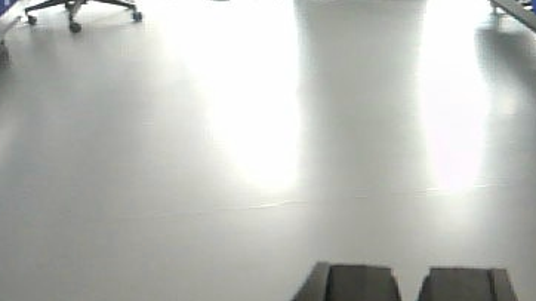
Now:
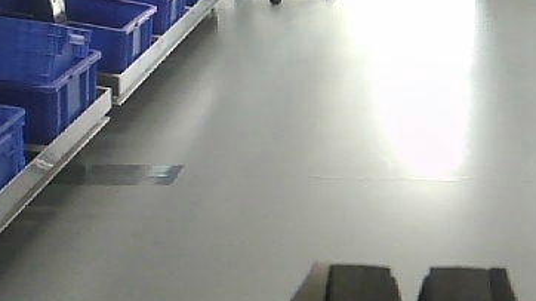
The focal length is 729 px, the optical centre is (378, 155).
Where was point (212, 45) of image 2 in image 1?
[2, 82]
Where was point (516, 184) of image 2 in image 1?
[347, 202]
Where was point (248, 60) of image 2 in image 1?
[47, 95]
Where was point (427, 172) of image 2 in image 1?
[255, 200]
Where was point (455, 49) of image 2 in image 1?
[275, 68]
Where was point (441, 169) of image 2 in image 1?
[270, 195]
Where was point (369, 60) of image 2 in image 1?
[185, 85]
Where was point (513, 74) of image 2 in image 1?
[335, 90]
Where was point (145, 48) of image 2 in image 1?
out of view
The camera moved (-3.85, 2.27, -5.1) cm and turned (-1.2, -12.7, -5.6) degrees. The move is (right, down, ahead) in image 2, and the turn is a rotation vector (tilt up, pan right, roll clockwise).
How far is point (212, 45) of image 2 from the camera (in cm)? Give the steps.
Match in image 1: (2, 82)
Lens distortion: too large to triangulate
Estimated depth ≈ 351.9 cm
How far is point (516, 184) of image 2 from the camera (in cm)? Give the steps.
Match in image 1: (347, 202)
Lens distortion: small
Without the rotation = (347, 202) rotated by (1.2, 12.7, 5.6) degrees = (506, 192)
Disparity in x = 506 - 516 = -10 px
Pixels from centre = 506 - 378 = 128 px
Depth = (focal length · move right - pixels from centre · move ahead) / disparity = (729 · (-3.85) - 128 · (-5.1)) / (-10) = (-2806.65 - (-652.8)) / (-10) = -2153.85 / (-10) = 215.4 cm
